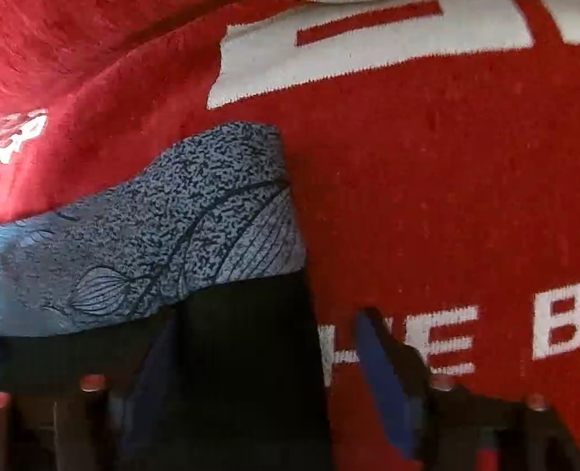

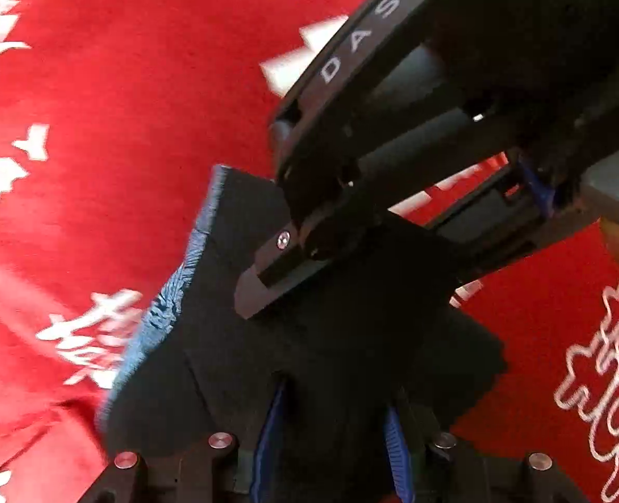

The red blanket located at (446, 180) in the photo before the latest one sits 12.3 centimeters from the camera.
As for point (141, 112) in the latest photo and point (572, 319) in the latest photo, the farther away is point (141, 112) in the latest photo.
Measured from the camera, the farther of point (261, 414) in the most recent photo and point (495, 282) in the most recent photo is point (495, 282) in the most recent photo.
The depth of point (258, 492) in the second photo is 6.0 centimeters.
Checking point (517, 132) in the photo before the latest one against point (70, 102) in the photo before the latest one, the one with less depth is point (517, 132) in the photo before the latest one.
